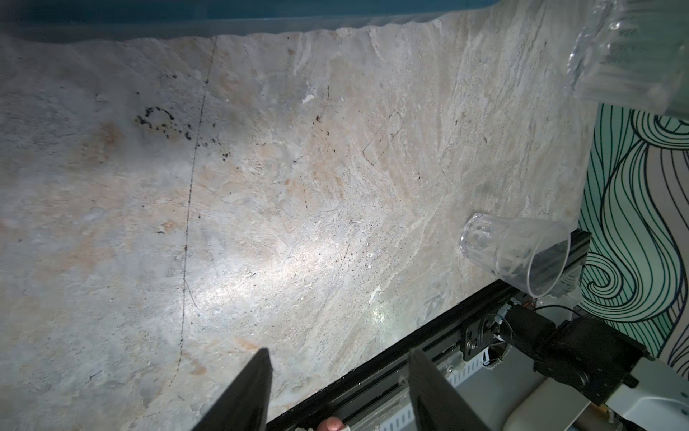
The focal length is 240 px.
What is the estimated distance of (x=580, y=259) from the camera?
524 millimetres

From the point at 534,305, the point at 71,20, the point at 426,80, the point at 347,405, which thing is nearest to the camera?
the point at 71,20

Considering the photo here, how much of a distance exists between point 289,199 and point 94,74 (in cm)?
13.8

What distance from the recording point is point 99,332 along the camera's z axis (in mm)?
173

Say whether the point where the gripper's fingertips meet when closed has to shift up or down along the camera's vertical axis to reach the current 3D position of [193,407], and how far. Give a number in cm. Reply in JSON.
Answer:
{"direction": "down", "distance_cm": 10.4}

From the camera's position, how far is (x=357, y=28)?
0.204 meters

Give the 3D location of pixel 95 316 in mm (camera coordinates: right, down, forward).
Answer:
(-171, 62, 170)

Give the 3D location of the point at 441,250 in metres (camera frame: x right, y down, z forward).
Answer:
(0.135, 0.036, 0.320)

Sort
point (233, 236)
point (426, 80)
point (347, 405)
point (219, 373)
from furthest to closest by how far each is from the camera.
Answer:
point (347, 405) → point (426, 80) → point (219, 373) → point (233, 236)

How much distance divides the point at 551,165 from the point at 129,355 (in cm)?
57.9

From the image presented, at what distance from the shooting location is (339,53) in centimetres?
20.4

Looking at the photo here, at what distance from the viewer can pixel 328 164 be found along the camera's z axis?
222mm

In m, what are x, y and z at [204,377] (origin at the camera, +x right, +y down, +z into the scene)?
(-0.120, 0.129, 0.215)

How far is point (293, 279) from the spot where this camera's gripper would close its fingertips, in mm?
145

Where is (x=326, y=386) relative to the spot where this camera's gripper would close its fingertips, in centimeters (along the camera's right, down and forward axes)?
(-1.4, 12.8, 18.8)

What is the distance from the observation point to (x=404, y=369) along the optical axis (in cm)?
33.5

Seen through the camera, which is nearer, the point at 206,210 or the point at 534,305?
the point at 206,210

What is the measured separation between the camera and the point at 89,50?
14.0 centimetres

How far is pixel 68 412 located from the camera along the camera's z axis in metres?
0.175

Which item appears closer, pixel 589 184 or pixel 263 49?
pixel 263 49

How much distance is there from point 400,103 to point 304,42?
4.11 inches

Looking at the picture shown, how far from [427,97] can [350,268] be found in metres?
0.188

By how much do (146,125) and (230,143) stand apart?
0.051 m

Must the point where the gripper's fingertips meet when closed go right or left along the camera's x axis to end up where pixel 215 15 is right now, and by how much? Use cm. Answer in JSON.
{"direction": "left", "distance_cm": 5.2}

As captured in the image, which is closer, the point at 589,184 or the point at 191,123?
the point at 191,123

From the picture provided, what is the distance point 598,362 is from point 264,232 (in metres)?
0.407

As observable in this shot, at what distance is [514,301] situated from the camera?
1.325 feet
